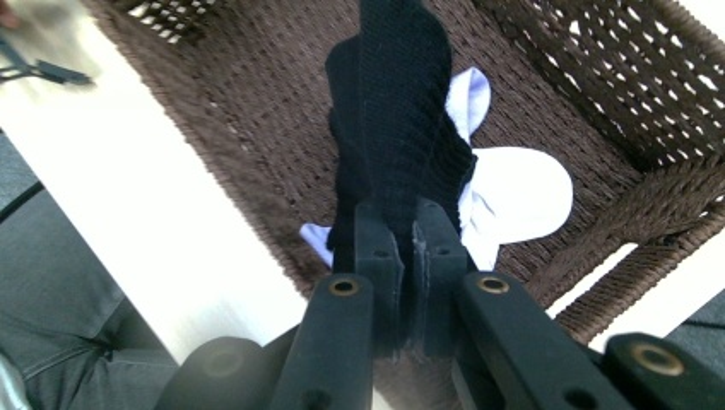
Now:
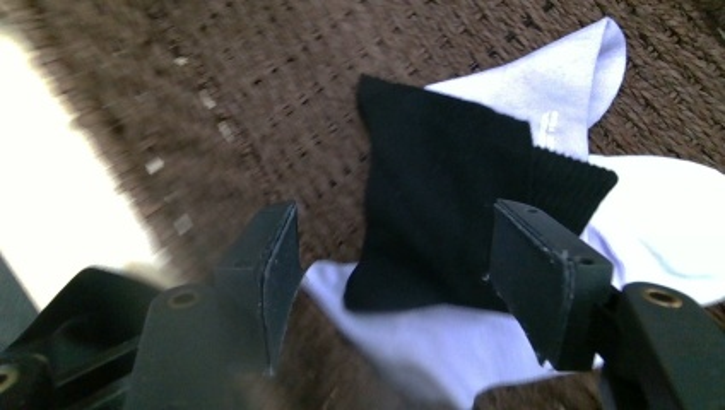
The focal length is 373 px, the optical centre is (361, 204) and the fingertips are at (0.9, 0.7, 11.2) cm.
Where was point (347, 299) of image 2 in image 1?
[327, 244]
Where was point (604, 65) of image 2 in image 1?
[476, 95]
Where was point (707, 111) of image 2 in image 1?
[540, 119]
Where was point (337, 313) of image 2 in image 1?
[321, 250]
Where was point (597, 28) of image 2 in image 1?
[466, 73]
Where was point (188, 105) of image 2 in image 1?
[225, 131]
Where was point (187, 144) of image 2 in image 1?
[230, 152]
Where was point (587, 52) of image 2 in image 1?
[462, 88]
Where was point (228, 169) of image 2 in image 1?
[251, 169]
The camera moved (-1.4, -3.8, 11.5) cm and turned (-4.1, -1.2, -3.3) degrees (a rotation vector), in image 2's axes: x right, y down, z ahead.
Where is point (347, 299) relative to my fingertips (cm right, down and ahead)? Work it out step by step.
Same point in image 1: (327, 244)
Lens distortion: small
Without the rotation = (327, 244) rotated by (4.1, 1.2, 3.3) degrees = (334, 215)
Disparity in y = 215 - 299 = -84 px
Pixels from centre = 215 - 204 = 11 px
Depth = (focal length · move down - pixels from centre · move ahead) / disparity = (373 · (-3.8) - 11 · 11.5) / (-84) = (-1417.4 - 126.5) / (-84) = -1543.9 / (-84) = 18.4 cm
Right of the camera = (x - centre x) · depth / focal length = (347 - 361) · 18.4 / 373 = -0.7 cm
Down from the camera = (y - centre y) · depth / focal length = (299 - 204) · 18.4 / 373 = 4.7 cm
From the fingertips = (right, down, depth) - fingertips = (-0.7, 4.7, 18.4) - (0.9, 0.7, 11.2) = (-1.6, 4.0, 7.2) cm
Between the fingers? no
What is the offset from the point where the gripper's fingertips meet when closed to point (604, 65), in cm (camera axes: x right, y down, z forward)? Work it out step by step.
Same point in image 1: (476, 95)
Lens distortion: small
Without the rotation = (476, 95) rotated by (4.1, 1.2, 3.3) degrees = (494, 72)
Disparity in x = 494 - 604 = -110 px
Pixels from centre = 494 - 361 = 133 px
Depth = (focal length · move right - pixels from centre · move ahead) / disparity = (373 · (-1.4) - 133 · 11.5) / (-110) = (-522.2 - 1529.5) / (-110) = -2051.7 / (-110) = 18.7 cm
Right of the camera = (x - centre x) · depth / focal length = (604 - 361) · 18.7 / 373 = 12.2 cm
Down from the camera = (y - centre y) · depth / focal length = (65 - 204) · 18.7 / 373 = -7.0 cm
From the fingertips = (right, down, depth) - fingertips = (12.2, -7.0, 18.7) - (0.9, 0.7, 11.2) = (11.3, -7.7, 7.5) cm
Between the fingers? no
